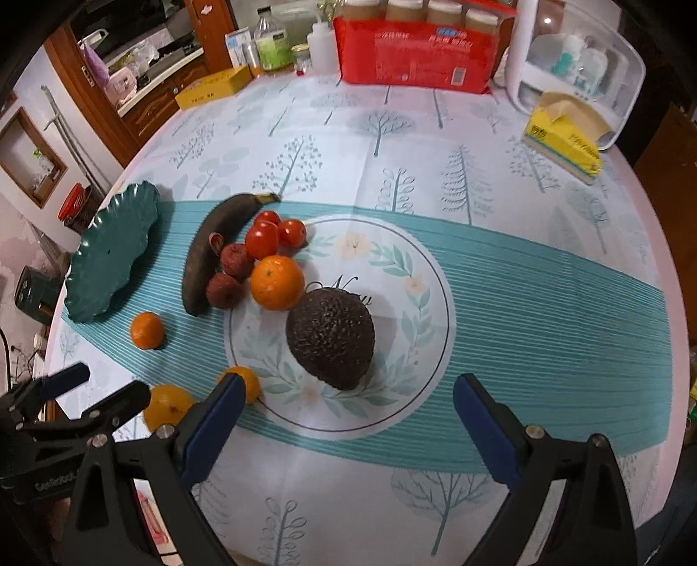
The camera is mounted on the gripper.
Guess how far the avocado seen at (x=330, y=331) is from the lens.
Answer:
16.0 centimetres
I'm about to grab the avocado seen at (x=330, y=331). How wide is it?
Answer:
6.0 centimetres
